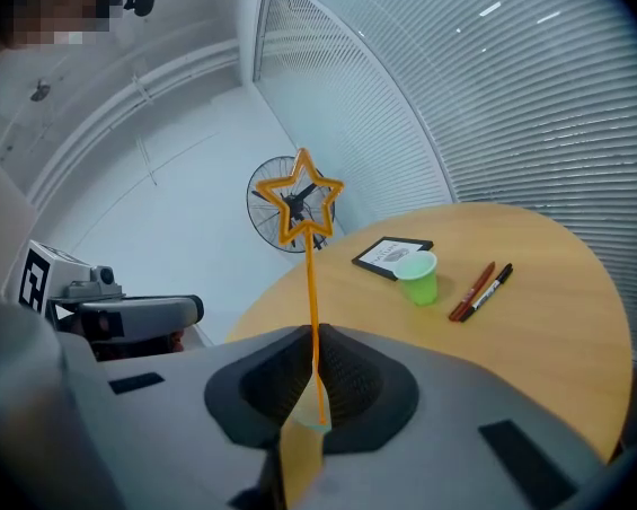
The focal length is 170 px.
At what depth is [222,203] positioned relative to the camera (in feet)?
4.731

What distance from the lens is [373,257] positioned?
0.498 m

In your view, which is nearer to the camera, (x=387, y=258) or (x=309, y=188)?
(x=387, y=258)

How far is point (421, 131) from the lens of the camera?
50.1cm

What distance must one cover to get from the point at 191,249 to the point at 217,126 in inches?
50.17

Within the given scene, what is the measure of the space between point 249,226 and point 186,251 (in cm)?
67.8

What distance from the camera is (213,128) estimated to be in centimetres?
129.4

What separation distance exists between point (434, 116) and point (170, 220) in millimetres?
2072

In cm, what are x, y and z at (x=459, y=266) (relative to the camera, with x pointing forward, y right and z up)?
(28.6, 28.0, -2.8)

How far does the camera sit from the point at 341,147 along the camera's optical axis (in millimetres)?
950

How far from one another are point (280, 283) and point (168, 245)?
1432 mm

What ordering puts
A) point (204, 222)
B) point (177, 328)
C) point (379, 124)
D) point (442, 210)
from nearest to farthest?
1. point (177, 328)
2. point (442, 210)
3. point (379, 124)
4. point (204, 222)

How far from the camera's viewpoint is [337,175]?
1175 mm

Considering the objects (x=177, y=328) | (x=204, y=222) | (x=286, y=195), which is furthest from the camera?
(x=204, y=222)

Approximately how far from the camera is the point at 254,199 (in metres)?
1.319

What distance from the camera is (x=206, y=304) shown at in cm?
151.1

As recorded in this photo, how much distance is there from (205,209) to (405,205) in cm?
165.3

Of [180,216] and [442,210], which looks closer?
[442,210]

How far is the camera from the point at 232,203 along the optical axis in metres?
1.467

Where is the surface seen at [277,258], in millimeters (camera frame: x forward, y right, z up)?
(1657, -400, -42)

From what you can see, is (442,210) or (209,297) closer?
(442,210)

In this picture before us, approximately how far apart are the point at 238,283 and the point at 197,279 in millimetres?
411

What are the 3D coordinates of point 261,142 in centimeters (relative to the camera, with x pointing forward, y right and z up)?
(142.0, -56.7, 109.6)
